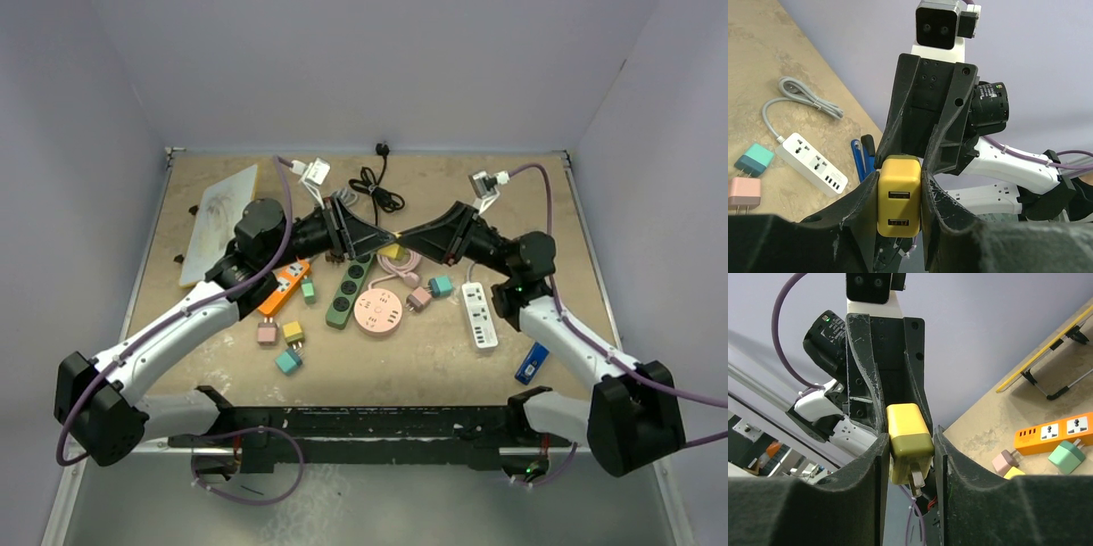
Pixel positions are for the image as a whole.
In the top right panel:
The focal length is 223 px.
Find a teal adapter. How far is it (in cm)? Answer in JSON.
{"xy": [753, 161], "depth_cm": 37.1}
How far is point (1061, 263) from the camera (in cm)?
3.1
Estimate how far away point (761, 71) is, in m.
0.490
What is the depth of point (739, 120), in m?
0.408
